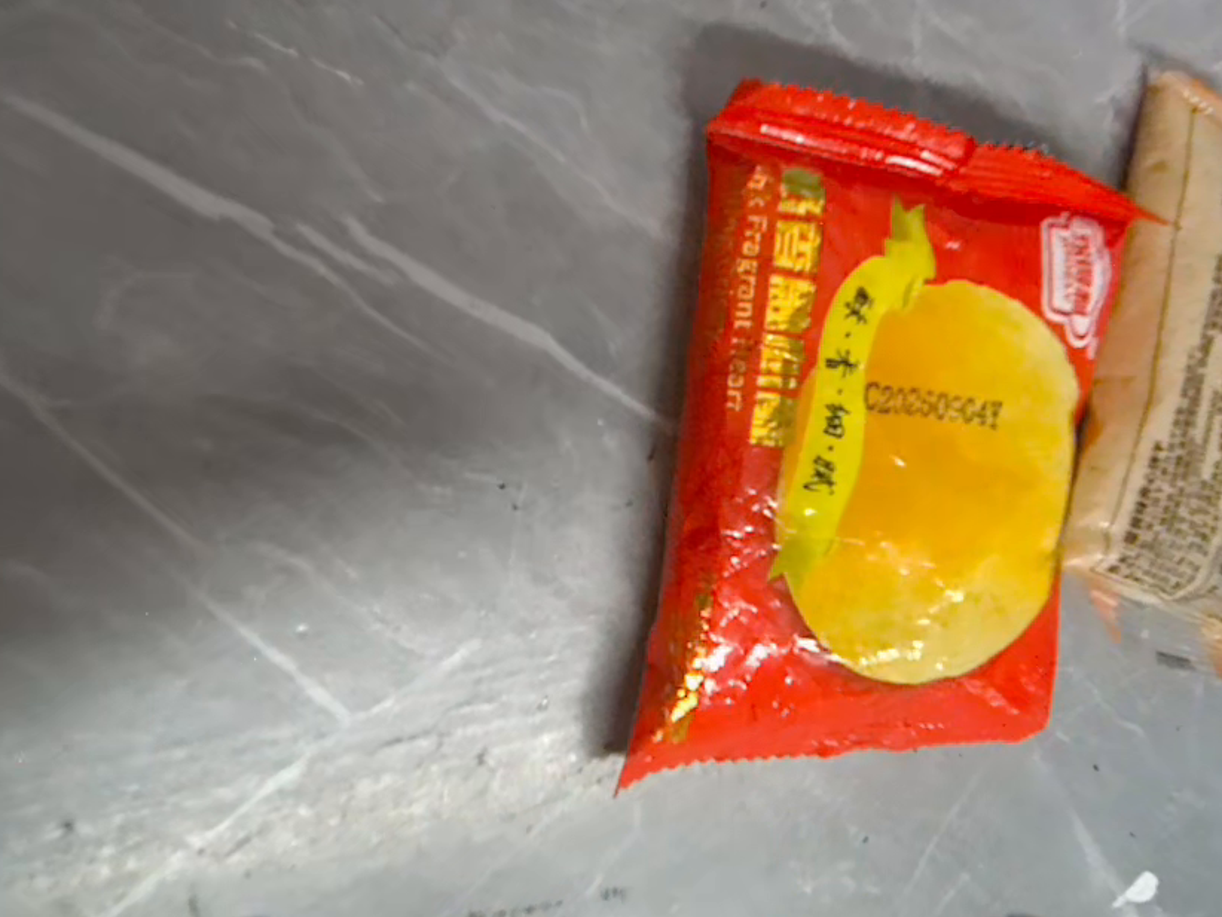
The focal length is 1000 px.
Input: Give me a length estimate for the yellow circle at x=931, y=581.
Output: 0.062 m
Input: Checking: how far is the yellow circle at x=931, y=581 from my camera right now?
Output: 0.162 m
